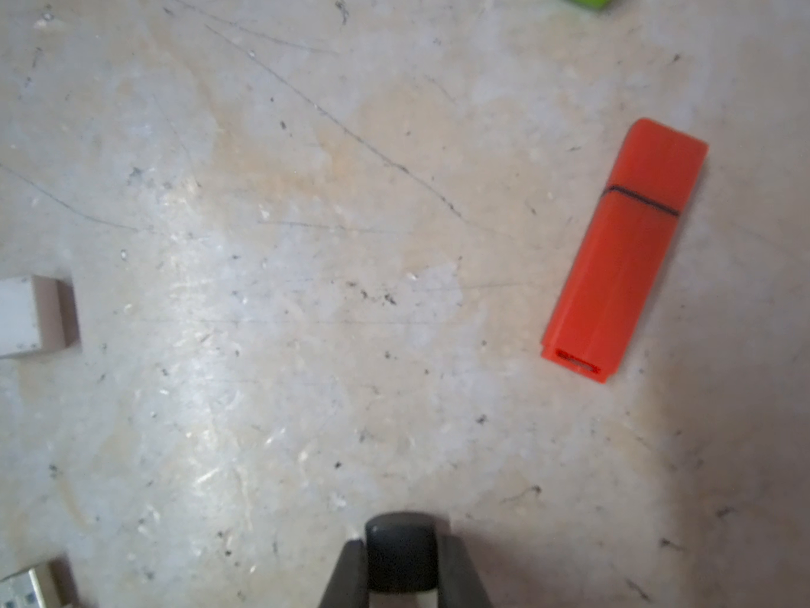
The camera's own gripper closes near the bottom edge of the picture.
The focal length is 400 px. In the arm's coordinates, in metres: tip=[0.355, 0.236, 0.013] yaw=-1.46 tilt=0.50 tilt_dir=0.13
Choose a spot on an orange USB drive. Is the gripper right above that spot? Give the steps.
Orange USB drive: pixel (661, 155)
Going straight down, the gripper lands at: (401, 573)
Gap right in the picture ≈ 0.058 m
Gap up in the picture ≈ 0.091 m
Picture right, in the arm's axes = (cos(yaw), sin(yaw)) = (cos(-1.46), sin(-1.46)) = (0.111, -0.994)
Picture up, in the arm's axes = (-sin(yaw), cos(yaw)) = (0.994, 0.111)
Move = gap right · picture right + gap up · picture up = 0.058 · (0.111, -0.994) + 0.091 · (0.994, 0.111) = (0.097, -0.048) m
Target = tip + move = (0.355, 0.236) + (0.097, -0.048) = (0.452, 0.188) m
Distance to move = √(0.097² + (-0.048)²) = 0.108 m
Lined up (within 0.02 m)? 0.108 ≥ 0.02, so no
